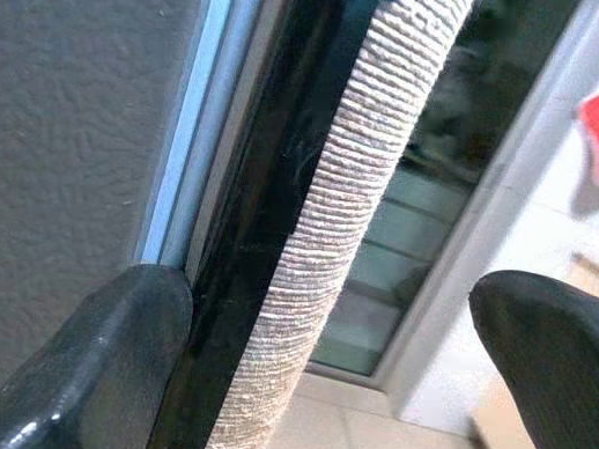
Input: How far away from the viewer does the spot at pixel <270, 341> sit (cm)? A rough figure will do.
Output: 10 cm.
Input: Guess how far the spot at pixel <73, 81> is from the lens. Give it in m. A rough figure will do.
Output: 0.09 m.
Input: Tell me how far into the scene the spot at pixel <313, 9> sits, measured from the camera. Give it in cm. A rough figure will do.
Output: 8 cm.
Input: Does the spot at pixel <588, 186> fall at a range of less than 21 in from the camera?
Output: No.
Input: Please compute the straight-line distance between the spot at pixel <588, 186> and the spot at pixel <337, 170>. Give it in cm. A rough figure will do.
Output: 118 cm.
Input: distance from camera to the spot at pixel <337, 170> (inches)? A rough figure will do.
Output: 3 in.
